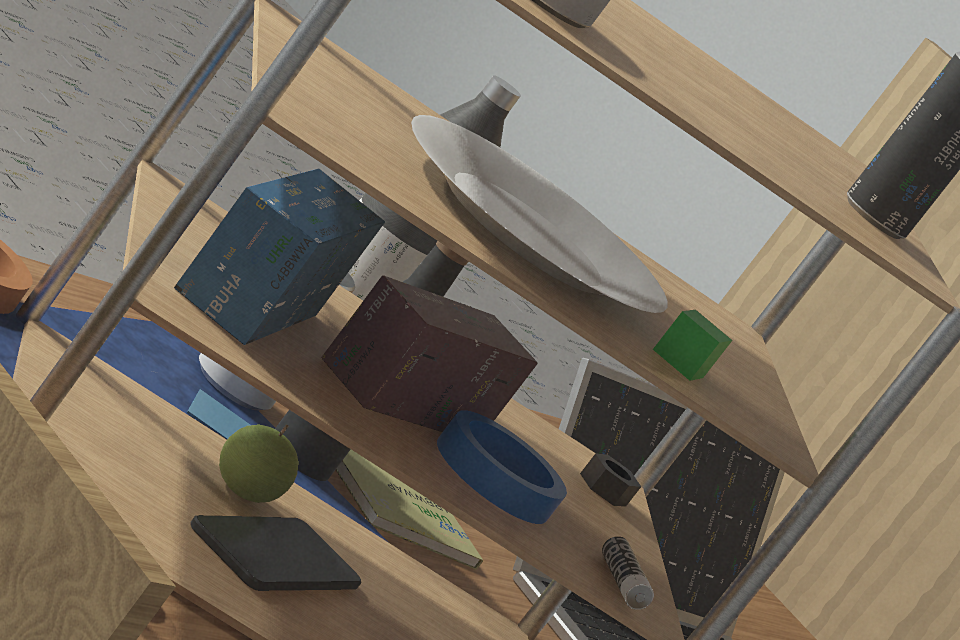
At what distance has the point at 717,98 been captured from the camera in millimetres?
2314

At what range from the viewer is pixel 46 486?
1.738 m

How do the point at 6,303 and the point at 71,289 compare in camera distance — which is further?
the point at 71,289

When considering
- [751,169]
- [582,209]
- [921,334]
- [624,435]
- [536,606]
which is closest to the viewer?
[751,169]

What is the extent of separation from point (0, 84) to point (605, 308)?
4274 millimetres

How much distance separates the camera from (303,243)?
2215mm

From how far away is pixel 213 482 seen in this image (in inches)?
96.44

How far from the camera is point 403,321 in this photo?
2.281 m

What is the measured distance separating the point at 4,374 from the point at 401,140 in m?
0.583

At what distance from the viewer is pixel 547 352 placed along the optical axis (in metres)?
7.343

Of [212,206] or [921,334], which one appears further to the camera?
[921,334]

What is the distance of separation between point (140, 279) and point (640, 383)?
0.738 meters

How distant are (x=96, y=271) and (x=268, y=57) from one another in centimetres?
358.5

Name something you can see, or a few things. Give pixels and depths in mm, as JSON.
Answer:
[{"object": "phone", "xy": [275, 553], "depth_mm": 2383}, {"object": "tile", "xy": [215, 415], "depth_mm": 2591}]

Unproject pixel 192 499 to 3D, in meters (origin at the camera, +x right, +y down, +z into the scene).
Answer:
(-0.213, 0.133, 2.392)

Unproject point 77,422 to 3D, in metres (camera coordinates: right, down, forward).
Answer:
(-0.297, 0.076, 2.375)

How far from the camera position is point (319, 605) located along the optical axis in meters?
2.375

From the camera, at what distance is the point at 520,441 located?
2.374 metres
